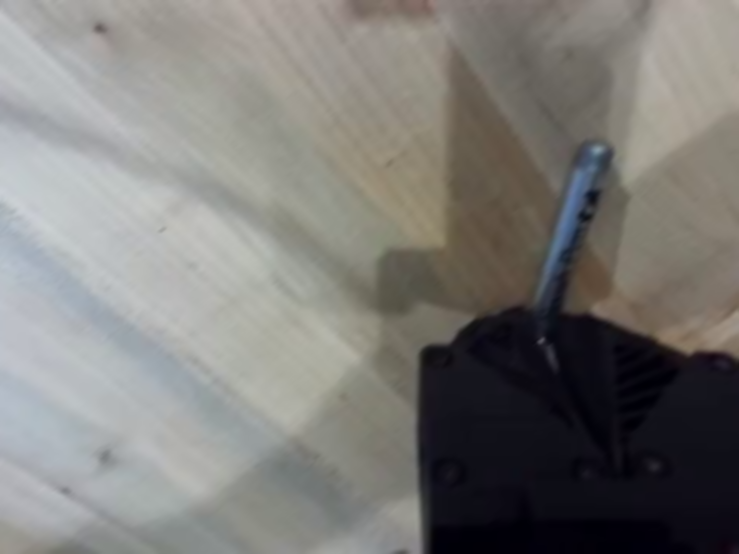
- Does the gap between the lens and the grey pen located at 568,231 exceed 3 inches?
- Yes.
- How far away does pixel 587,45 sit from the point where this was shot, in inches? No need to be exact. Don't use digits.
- Six inches.
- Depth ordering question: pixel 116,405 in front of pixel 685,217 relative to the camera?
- No.
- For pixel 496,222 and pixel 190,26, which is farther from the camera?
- Pixel 496,222.
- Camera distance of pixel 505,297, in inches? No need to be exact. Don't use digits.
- Eight inches.
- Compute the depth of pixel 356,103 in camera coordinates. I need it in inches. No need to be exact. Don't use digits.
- Seven inches.
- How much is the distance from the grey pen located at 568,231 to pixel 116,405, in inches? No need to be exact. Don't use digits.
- Seven inches.
